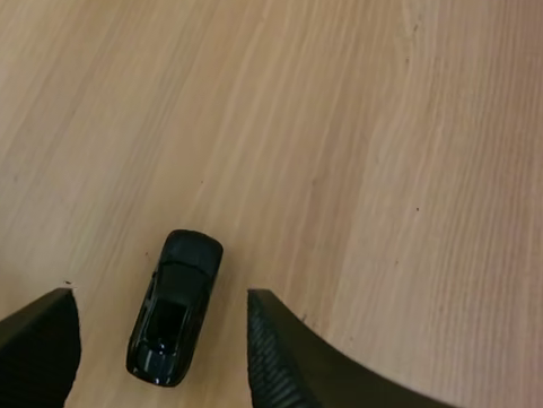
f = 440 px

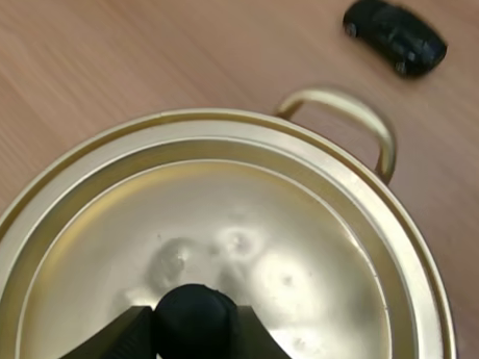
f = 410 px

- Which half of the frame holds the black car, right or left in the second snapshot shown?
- Right
